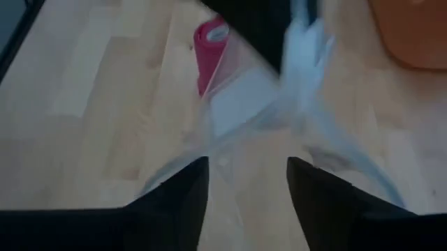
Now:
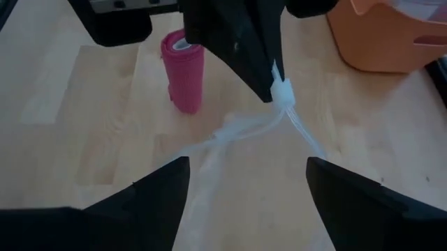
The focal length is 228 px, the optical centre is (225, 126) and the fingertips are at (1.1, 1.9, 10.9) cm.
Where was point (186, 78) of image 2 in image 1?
[217, 70]
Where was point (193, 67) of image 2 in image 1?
[225, 58]
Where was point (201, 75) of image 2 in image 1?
[234, 68]
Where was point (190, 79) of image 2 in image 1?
[222, 71]
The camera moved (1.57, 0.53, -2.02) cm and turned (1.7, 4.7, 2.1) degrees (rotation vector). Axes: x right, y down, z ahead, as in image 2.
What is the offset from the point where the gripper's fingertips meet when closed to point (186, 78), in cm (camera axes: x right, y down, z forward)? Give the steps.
Match in image 1: (217, 70)
Lens distortion: small, but the parallax is too slight for a reliable depth
Depth by eye ≈ 25.3 cm
Right of the camera = (x − centre x) × depth ÷ focal length = (186 − 225) × 25.3 ÷ 228 = -4.3 cm
Down from the camera = (y − centre y) × depth ÷ focal length = (78 − 126) × 25.3 ÷ 228 = -5.3 cm
From the fingertips = (right, down, depth) − fingertips = (-4.3, -5.3, 25.3) − (1.1, 1.9, 10.9) = (-5.4, -7.2, 14.4) cm
Would the fingertips close on that exact spot? no
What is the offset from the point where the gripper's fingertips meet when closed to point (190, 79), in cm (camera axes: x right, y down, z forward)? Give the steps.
Match in image 1: (222, 71)
Lens distortion: small, but the parallax is too slight for a reliable depth
Depth by eye ≈ 25.6 cm
Right of the camera = (x − centre x) × depth ÷ focal length = (190 − 225) × 25.6 ÷ 228 = -3.9 cm
Down from the camera = (y − centre y) × depth ÷ focal length = (79 − 126) × 25.6 ÷ 228 = -5.3 cm
From the fingertips = (right, down, depth) − fingertips = (-3.9, -5.3, 25.6) − (1.1, 1.9, 10.9) = (-5.0, -7.2, 14.7) cm
Would the fingertips close on that exact spot? no
